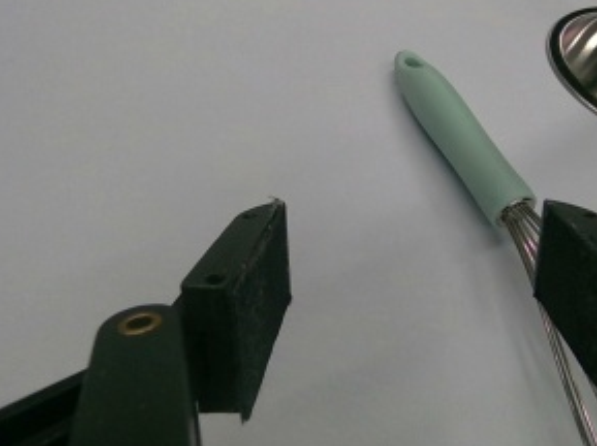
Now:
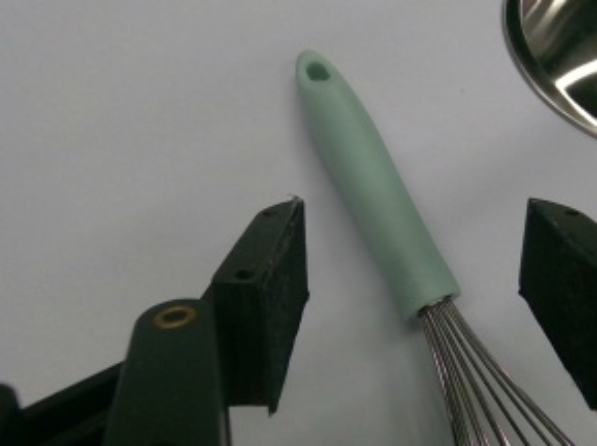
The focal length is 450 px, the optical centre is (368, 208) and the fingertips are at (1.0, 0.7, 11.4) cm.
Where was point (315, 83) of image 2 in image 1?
[411, 69]
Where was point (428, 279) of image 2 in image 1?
[509, 187]
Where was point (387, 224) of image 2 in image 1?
[474, 154]
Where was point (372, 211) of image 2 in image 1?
[462, 147]
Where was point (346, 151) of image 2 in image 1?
[439, 110]
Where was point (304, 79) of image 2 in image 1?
[403, 67]
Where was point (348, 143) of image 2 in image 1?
[441, 104]
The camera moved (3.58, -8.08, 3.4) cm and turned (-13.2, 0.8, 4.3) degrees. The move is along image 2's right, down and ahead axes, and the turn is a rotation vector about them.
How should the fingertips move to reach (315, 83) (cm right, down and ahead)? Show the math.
Match in image 1: (411, 69)
Lens distortion: small
Corrected for the turn = (411, 69) rotated by (13.2, -0.8, -4.3) degrees = (393, -58)
Shift in y = -58 − 83 = -141 px
Pixels from centre = -58 − 208 = -266 px
Depth = (focal length × move down − pixels from centre × move ahead) ÷ shift = (450 × (-8.08) − (-266) × 3.4) ÷ (-141) = (-3636 − (-904.4)) ÷ (-141) = -2731.6 ÷ (-141) = 19.4 cm
Right of the camera = (x − centre x) × depth ÷ focal length = (315 − 368) × 19.4 ÷ 450 = -2.3 cm
Down from the camera = (y − centre y) × depth ÷ focal length = (83 − 208) × 19.4 ÷ 450 = -5.4 cm
Offset = (right, down, depth) − fingertips = (-2.3, -5.4, 19.4) − (1.0, 0.7, 11.4) = (-3.3, -6.1, 8.0) cm
Between the fingers? no
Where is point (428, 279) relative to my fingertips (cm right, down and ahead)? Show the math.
Match in image 1: (509, 187)
Lens distortion: small
Corrected for the turn = (509, 187) rotated by (13.2, -0.8, -4.3) degrees = (502, 70)
Shift in y = 70 − 279 = -209 px
Pixels from centre = 70 − 208 = -138 px
Depth = (focal length × move down − pixels from centre × move ahead) ÷ shift = (450 × (-8.08) − (-138) × 3.4) ÷ (-209) = (-3636 − (-469.2)) ÷ (-209) = -3166.8 ÷ (-209) = 15.2 cm
Right of the camera = (x − centre x) × depth ÷ focal length = (428 − 368) × 15.2 ÷ 450 = 2.0 cm
Down from the camera = (y − centre y) × depth ÷ focal length = (279 − 208) × 15.2 ÷ 450 = 2.4 cm
Offset = (right, down, depth) − fingertips = (2.0, 2.4, 15.2) − (1.0, 0.7, 11.4) = (1.0, 1.7, 3.8) cm
Between the fingers? no
